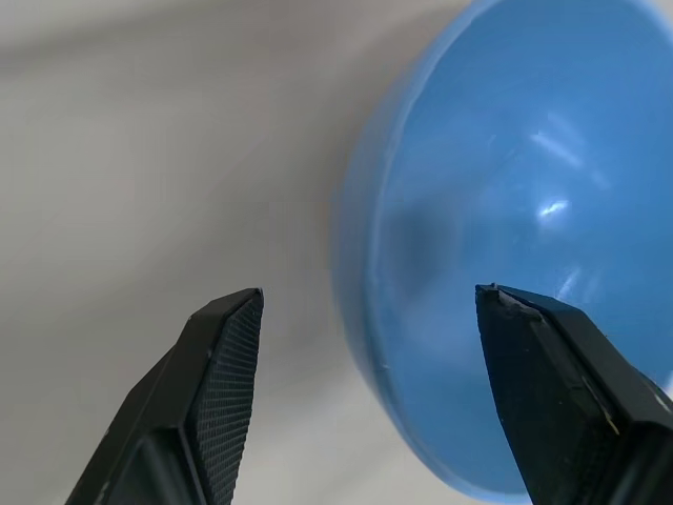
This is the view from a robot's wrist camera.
> what's the gap in depth from the spot at pixel (207, 387) to the spot at pixel (589, 177)
Tell me briefly.
Just about 3.4 in.
> what's the gap in depth from the spot at pixel (551, 383) to the spot at pixel (576, 286)
Tell me briefly.
Just about 3.7 in.
> what's the gap in depth from the spot at pixel (79, 75) to the spot at pixel (264, 112)
Tell me briefly.
Just about 0.8 in.
> Camera-to-spot at pixel (206, 482) range? Answer in a sentence.
The camera is 2.6 in from the spot at pixel (206, 482).
> What distance separates the spot at pixel (264, 112) from the spot at pixel (551, 383)? Tell me briefly.
4.1 in
